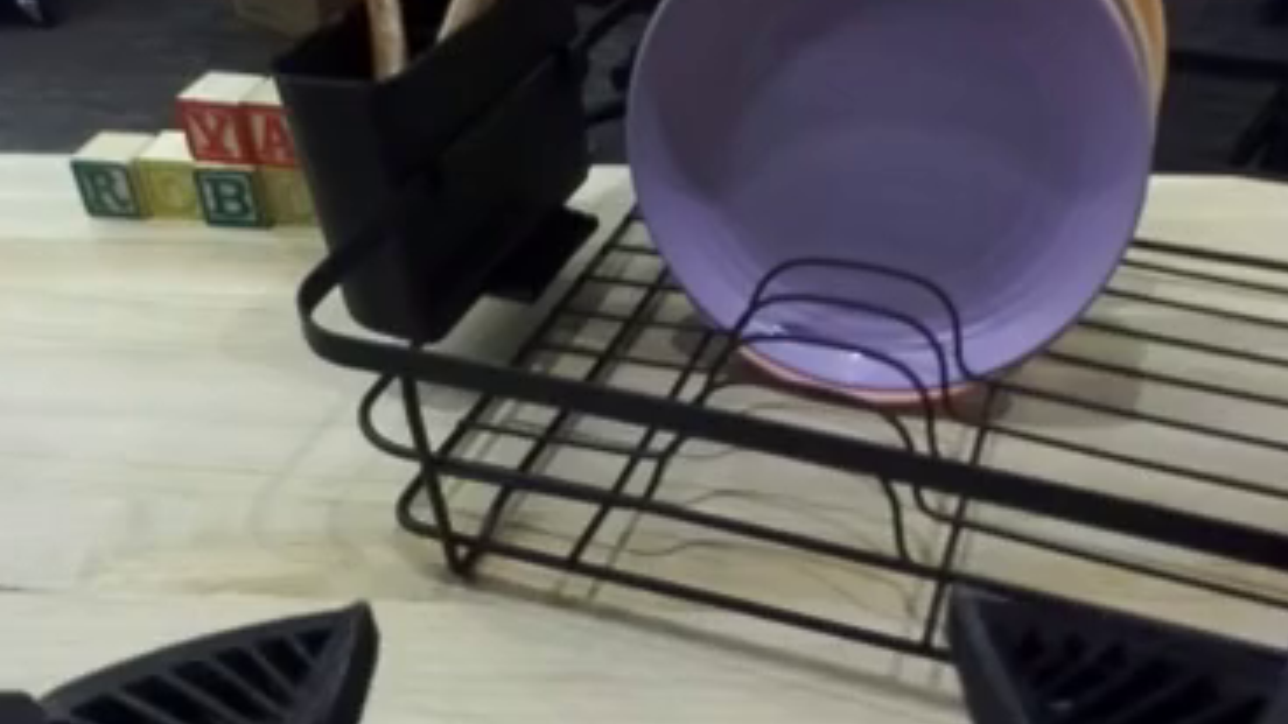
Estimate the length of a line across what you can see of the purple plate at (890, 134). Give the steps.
True size ≈ 17.3 cm
Edge pixels: (628, 146), (1149, 146)
Apparent size = 1149 - 628 = 521 px
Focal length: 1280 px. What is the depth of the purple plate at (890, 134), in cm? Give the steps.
Distance = focal length × true size / apparent size = 1280 × 17.3 / 521 = 42.5 cm
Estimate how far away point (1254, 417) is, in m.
0.47
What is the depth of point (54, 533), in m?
0.43
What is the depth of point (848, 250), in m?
0.47
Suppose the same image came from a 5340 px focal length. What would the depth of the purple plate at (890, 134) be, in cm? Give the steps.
Distance = focal length × true size / apparent size = 5340 × 17.3 / 521 = 177.3 cm
